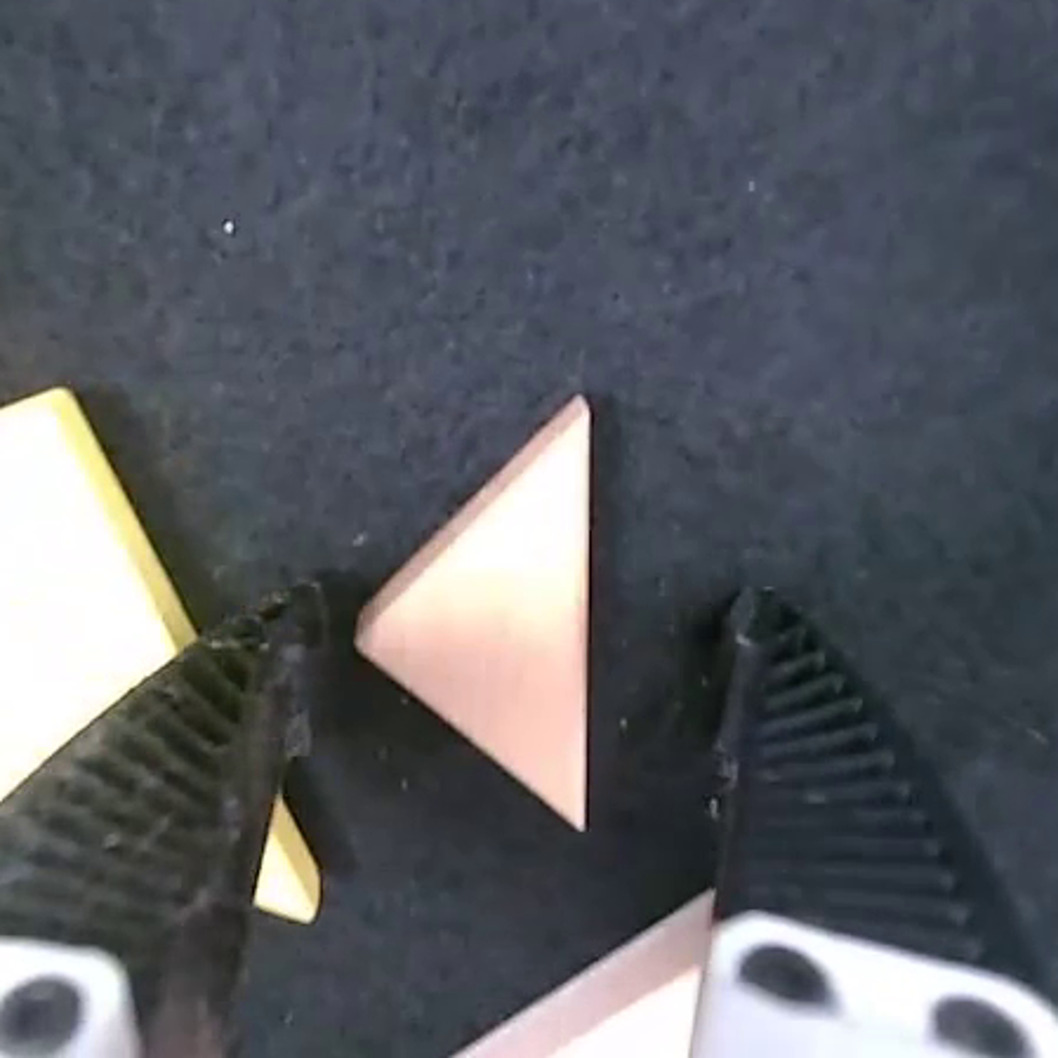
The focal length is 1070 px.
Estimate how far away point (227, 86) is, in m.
0.107
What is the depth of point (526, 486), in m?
0.118
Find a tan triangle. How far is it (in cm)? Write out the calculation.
Location: (474, 627)
Endpoints: (366, 609), (588, 612)
Span in pixels = √((588 − 366)² + (612 − 609)²) = 222 px
Actual span ≈ 2.6 cm
Depth = focal length × actual span / span in pixels = 1070 × 2.6 / 222 = 12.5 cm
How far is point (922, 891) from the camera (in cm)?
8.4
